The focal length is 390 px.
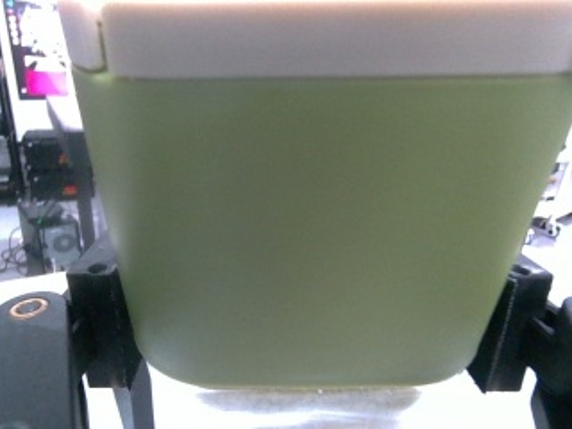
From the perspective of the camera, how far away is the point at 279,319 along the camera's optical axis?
0.062m

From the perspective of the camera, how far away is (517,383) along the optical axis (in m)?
0.080

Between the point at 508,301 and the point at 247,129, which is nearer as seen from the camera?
the point at 247,129

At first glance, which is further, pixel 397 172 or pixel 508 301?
pixel 508 301

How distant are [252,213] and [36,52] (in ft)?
5.255

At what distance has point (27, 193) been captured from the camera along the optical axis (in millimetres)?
2379

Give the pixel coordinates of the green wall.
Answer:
(319, 222)

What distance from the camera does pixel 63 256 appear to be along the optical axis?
1443 mm

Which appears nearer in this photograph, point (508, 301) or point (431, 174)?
point (431, 174)

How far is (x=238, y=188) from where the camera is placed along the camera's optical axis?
5.3 centimetres

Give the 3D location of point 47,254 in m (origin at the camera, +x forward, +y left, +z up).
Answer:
(1.397, 0.908, -0.153)

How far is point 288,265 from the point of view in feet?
0.193

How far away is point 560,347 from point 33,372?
0.083 m

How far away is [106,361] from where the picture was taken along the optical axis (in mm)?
73

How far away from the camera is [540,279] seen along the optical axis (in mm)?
74

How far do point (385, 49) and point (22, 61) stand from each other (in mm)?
1609

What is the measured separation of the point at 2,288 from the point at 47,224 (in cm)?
112.0

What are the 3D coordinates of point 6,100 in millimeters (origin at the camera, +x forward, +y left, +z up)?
(2275, 1755, 715)
